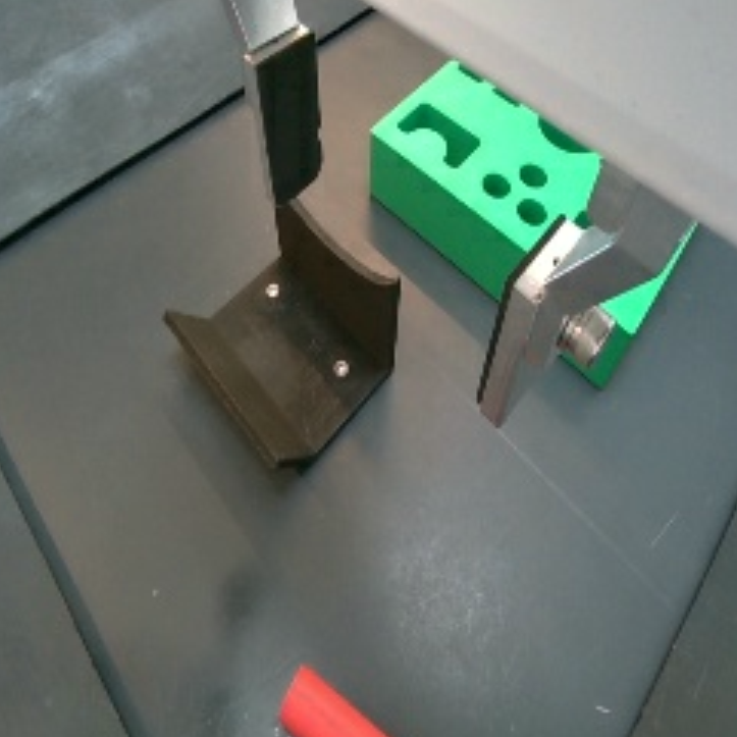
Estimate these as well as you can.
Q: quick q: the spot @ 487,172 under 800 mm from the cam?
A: yes
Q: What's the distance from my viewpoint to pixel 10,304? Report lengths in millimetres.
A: 367 mm
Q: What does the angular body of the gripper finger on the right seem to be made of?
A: It appears to be made of metal.
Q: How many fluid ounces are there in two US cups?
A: 16 fluid ounces
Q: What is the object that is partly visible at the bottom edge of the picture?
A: A red cylindrical object
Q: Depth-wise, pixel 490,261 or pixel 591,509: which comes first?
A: pixel 591,509
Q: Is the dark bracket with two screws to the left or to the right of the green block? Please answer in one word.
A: Left
